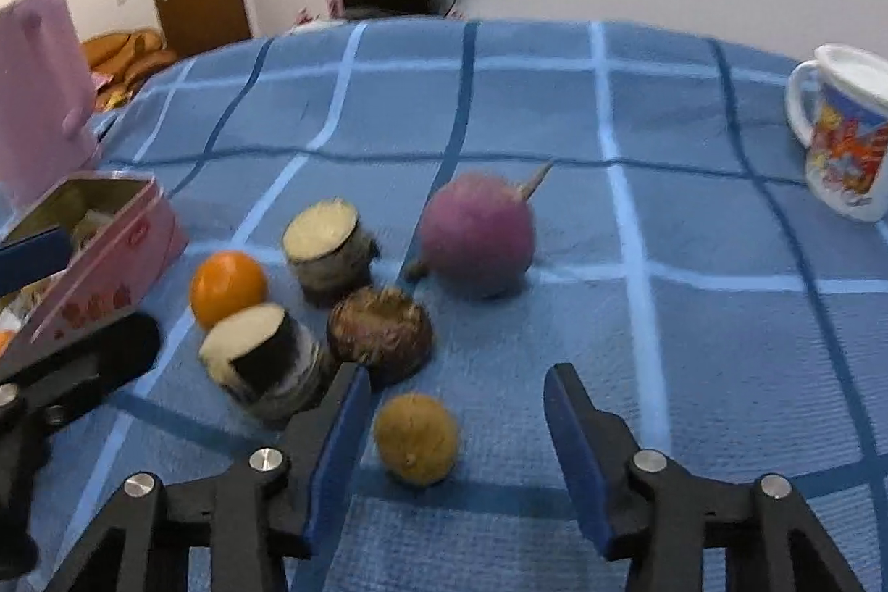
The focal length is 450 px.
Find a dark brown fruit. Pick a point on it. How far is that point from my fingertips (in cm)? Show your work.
Where the fingertips would meet: pixel (458, 382), depth ≈ 12.9 cm
Dark brown fruit: pixel (381, 334), depth ≈ 15.5 cm
Forward = object depth − fingertip depth = 15.5 − 12.9 = 2.6 cm
Right of the fingertips ≈ -2.7 cm
Down from the fingertips ≈ -1.0 cm
Distance = √(forward² + right² + down²) = √(2.6² + (-2.7)² + (-1.0)²) = 3.9 cm
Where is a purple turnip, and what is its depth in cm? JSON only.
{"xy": [475, 235], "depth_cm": 16.4}
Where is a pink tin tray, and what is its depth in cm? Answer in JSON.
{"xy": [114, 253], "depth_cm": 18.6}
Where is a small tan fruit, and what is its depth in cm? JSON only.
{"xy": [416, 438], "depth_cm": 12.4}
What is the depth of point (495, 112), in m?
0.311
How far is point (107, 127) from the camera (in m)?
0.431
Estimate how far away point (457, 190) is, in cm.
17.2
